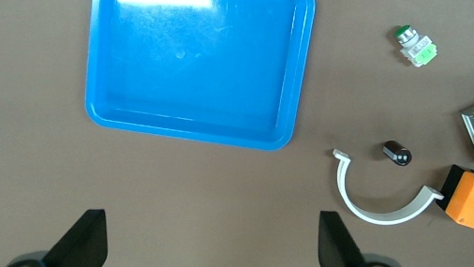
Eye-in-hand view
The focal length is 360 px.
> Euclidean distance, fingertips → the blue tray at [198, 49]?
0.441m
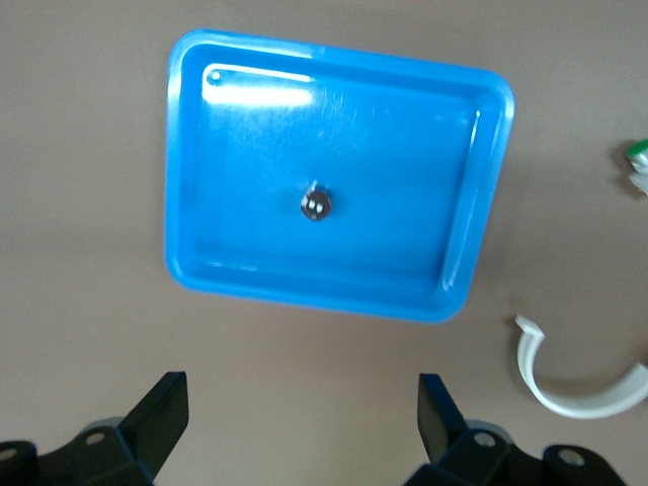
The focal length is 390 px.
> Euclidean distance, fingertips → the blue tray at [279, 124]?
0.312m
